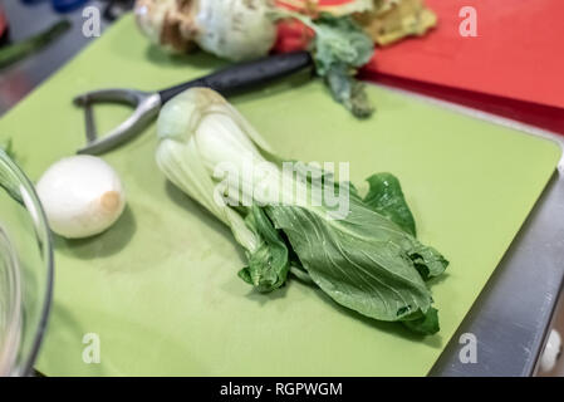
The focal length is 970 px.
- Measure how far the peeler handle seen at (x=245, y=74) and the vegetable peeler seen at (x=161, y=97) are from each other. I need it in mm.
= 67
- If you measured from the camera, would the vegetable peeler or the bok choy be closer?
= bok choy
- Now determine: the peeler handle seen at (x=245, y=74) or the surface at (x=113, y=292), which is farther from the camera?
= peeler handle seen at (x=245, y=74)
- What's the camera's distance to the white onion? I need it in mm.
= 650
- What distance is the surface at (x=445, y=67) from the camera at? I need it in mm.
= 749
